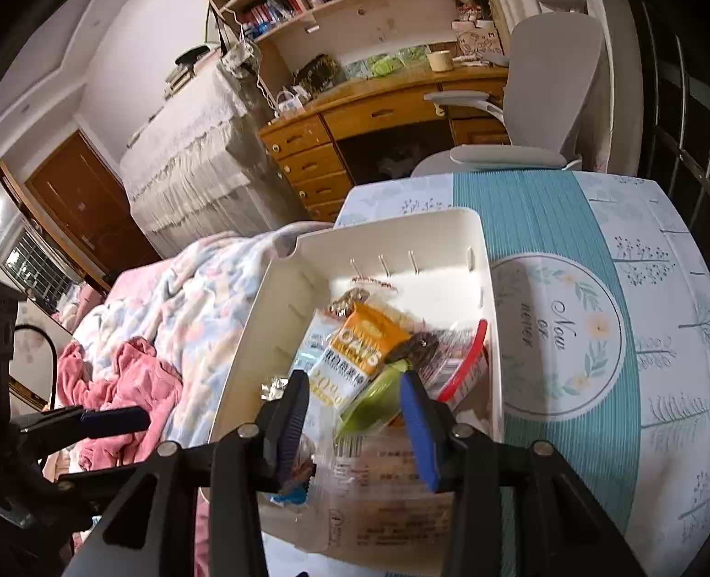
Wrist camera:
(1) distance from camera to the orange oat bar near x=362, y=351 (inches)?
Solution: 8.5 in
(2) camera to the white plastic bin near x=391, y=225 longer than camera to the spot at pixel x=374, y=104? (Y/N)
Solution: N
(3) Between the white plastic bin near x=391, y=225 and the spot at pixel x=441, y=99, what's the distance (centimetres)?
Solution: 79.5 cm
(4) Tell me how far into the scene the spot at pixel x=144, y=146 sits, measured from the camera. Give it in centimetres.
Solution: 137.6 cm
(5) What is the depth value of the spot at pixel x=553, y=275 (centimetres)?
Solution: 27.5 cm
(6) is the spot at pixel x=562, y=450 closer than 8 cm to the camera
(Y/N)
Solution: N
